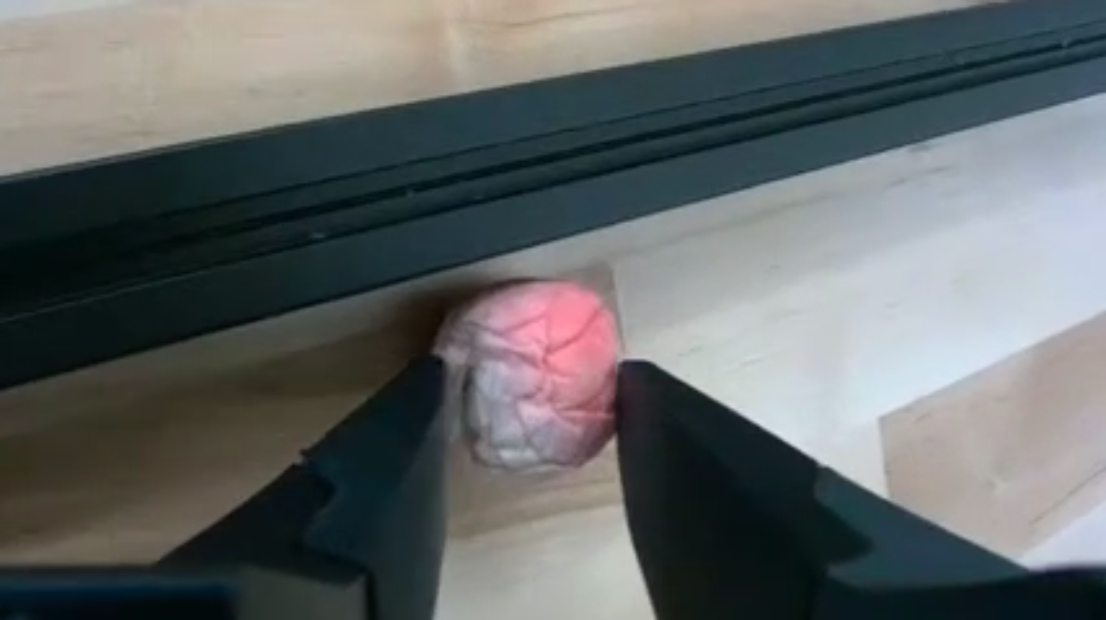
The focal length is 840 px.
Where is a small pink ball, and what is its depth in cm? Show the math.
Pixel: (533, 370)
Edge pixels: (525, 282), (525, 468)
Apparent span = 468 − 282 = 186 px
Real span ≈ 2.4 cm
Distance = focal length × real span / apparent span = 840 × 2.4 / 186 = 10.8 cm
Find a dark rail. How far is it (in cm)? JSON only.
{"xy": [140, 267], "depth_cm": 8.5}
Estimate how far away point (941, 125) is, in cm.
13.0
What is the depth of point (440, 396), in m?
0.094
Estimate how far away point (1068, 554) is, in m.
0.184
